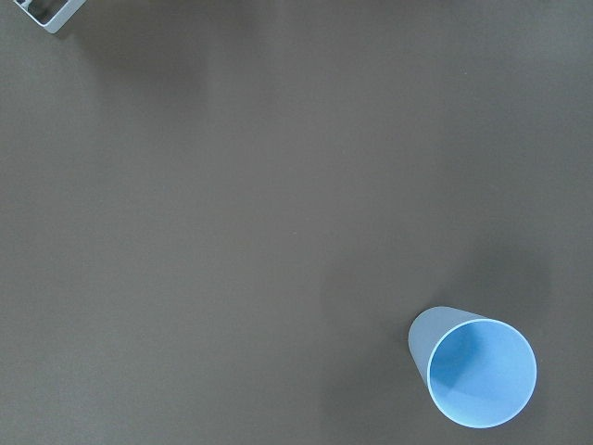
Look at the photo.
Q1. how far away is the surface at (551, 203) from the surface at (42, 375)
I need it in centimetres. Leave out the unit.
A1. 46.2

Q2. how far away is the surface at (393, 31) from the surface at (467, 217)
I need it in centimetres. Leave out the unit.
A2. 17.1

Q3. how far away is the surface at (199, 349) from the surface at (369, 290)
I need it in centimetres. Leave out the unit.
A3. 15.4

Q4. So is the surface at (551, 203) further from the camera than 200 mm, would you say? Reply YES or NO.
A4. YES

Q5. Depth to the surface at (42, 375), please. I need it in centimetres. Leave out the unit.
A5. 36.4

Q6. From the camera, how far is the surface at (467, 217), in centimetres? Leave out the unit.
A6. 37.3

